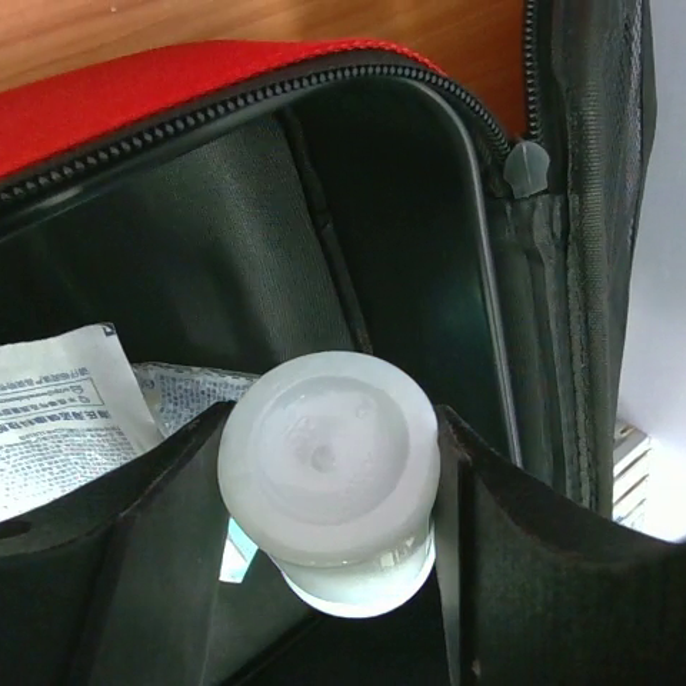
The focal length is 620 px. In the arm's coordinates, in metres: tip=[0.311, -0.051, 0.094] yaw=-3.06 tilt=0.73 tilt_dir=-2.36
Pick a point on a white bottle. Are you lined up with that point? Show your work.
White bottle: at (329, 463)
Where the gripper would land if it went straight down: (331, 420)
Offset right in the image ≈ -0.014 m
Offset up in the image ≈ 0.006 m (measured in the arm's xy plane; from this camera angle, the point appears below the landing spot)
Image right, in the arm's axes = (cos(yaw), sin(yaw)) = (cos(-3.06), sin(-3.06)) = (-0.997, -0.082)
Image up, in the arm's axes = (-sin(yaw), cos(yaw)) = (0.082, -0.997)
Move = offset right · image right + offset up · image up = -0.014 · (-0.997, -0.082) + 0.006 · (0.082, -0.997) = (0.014, -0.005) m
Target = tip + move = (0.311, -0.051) + (0.014, -0.005) = (0.325, -0.056) m
Length of the move = √(0.014² + (-0.005)²) = 0.015 m
Lined up (within 0.02 m)? 0.015 < 0.02, so yes
